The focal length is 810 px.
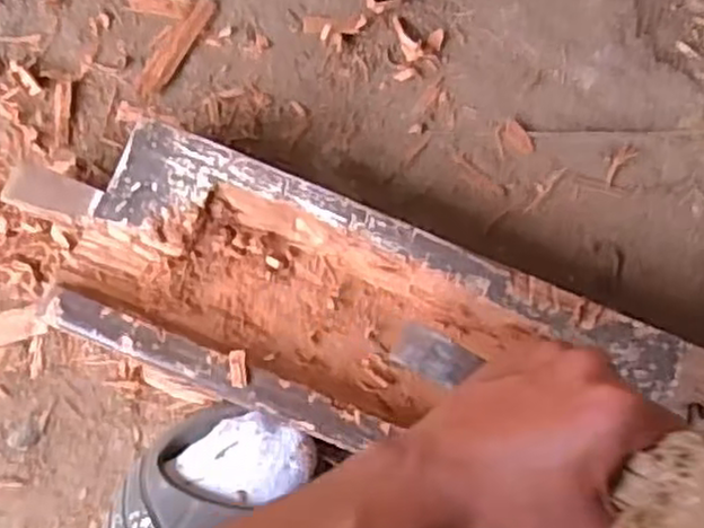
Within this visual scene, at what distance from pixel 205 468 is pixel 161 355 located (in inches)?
3.12

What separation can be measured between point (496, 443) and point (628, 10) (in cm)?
36.1

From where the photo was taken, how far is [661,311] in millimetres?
538

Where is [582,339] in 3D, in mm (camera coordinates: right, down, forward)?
(139, 45, 479)

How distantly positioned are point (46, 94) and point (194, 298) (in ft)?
0.575

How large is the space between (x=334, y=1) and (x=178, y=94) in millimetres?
122

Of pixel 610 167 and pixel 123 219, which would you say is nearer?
pixel 123 219

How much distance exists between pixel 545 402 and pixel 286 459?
0.213 m

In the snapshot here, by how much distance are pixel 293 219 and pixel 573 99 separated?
0.691ft

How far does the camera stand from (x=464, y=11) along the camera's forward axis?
54.9cm

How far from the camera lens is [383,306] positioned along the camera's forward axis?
1.645ft

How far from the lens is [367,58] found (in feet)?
1.782

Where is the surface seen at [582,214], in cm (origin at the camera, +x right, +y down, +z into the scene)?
(15.7, -3.3, 53.9)

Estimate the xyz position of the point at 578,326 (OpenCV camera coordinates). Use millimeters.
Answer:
(137, 38, 480)

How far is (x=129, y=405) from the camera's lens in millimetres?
531

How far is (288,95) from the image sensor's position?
0.543 metres

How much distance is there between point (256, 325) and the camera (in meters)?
0.496

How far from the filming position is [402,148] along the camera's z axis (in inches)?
21.36

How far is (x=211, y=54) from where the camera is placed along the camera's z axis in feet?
1.786
